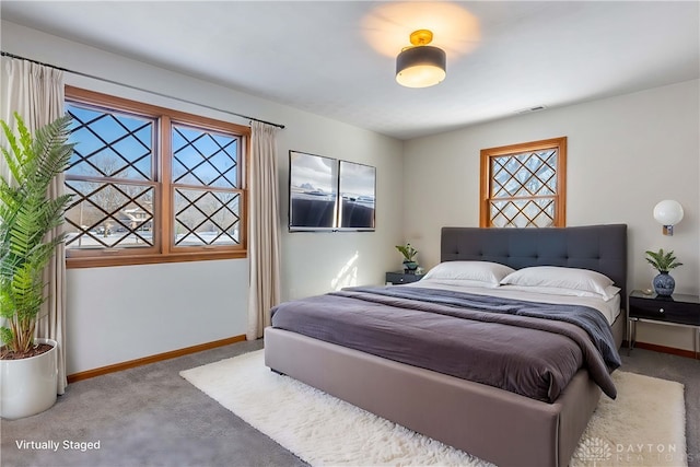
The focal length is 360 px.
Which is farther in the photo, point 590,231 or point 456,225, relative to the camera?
point 456,225

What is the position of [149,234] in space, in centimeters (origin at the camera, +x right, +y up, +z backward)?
(-187, -1, -337)

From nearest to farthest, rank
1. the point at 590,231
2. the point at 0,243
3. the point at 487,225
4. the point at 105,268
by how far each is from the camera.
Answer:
the point at 0,243
the point at 105,268
the point at 590,231
the point at 487,225

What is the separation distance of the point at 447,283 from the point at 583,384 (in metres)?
2.18

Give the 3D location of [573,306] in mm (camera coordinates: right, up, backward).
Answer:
(1712, -561, -2762)

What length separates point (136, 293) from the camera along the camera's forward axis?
316cm

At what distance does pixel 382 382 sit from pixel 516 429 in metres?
0.77

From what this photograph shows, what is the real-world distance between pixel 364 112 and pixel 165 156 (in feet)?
7.61

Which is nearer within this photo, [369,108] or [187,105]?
[187,105]

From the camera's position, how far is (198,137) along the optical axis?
12.2 ft

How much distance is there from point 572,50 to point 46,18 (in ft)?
12.7

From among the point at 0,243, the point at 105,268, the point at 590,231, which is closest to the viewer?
the point at 0,243

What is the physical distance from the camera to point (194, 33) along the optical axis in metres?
2.67

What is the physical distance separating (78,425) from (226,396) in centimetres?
86

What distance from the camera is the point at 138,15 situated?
8.05 feet

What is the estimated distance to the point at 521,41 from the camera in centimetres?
271

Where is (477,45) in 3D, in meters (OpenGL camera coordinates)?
(0.98, 1.45, -2.78)

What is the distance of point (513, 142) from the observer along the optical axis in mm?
4602

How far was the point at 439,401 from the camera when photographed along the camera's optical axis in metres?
1.93

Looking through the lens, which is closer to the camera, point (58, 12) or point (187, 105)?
point (58, 12)

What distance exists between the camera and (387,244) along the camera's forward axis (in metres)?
5.66

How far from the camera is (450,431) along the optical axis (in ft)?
6.23

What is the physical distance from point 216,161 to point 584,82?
3.77 m
